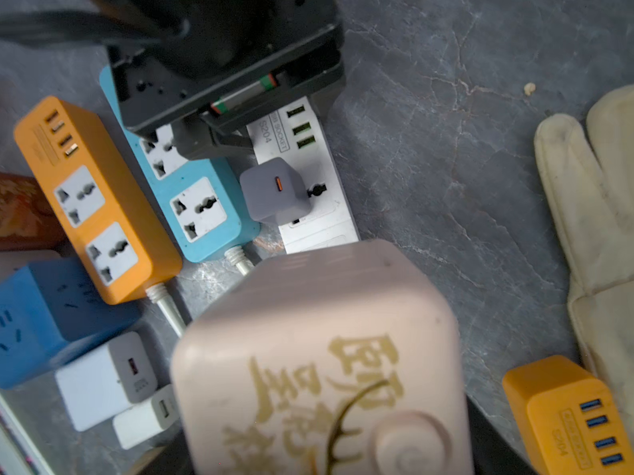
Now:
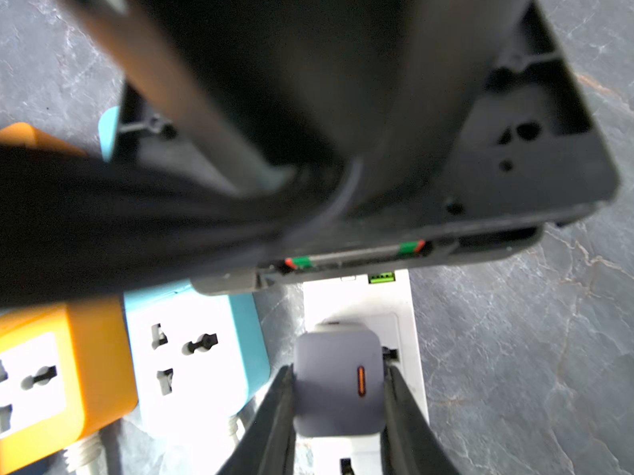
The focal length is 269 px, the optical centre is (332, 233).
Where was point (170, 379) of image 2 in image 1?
[193, 231]
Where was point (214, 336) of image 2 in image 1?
[213, 197]
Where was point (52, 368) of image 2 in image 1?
[124, 243]
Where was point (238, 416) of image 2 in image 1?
[243, 257]
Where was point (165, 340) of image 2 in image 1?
[183, 207]
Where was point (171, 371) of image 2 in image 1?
[193, 226]
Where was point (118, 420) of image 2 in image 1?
[174, 277]
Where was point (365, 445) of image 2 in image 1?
[309, 229]
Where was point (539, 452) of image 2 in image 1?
[438, 229]
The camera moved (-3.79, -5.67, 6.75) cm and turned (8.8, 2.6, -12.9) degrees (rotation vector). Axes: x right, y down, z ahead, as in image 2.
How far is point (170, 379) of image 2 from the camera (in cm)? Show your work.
Match in image 1: (193, 231)
Lens distortion: small, but non-square pixels can throw off triangulation
Depth ≈ 12.5 cm
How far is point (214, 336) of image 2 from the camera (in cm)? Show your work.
Match in image 1: (213, 197)
Lens distortion: small, but non-square pixels can throw off triangulation
Depth ≈ 12.4 cm
